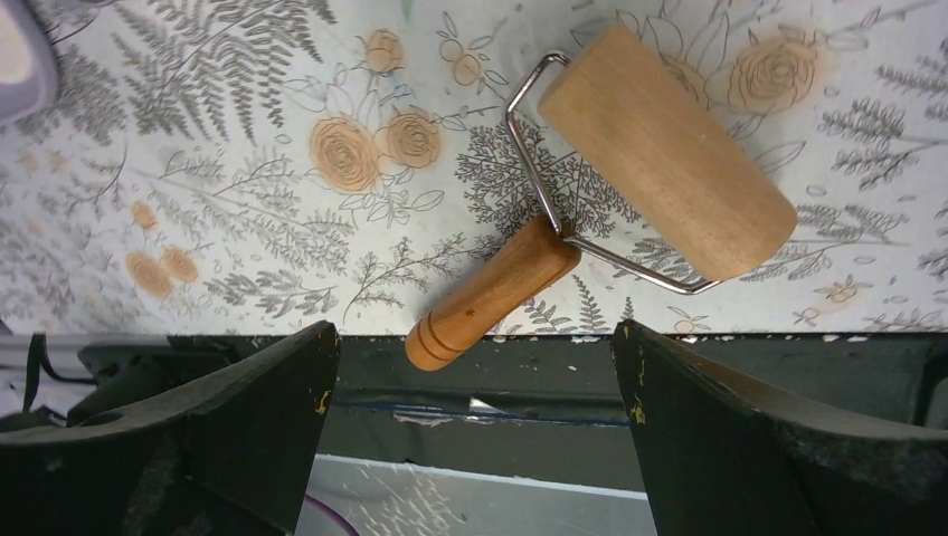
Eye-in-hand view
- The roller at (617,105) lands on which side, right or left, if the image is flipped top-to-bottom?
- Right.
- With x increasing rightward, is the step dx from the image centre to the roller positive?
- Yes.
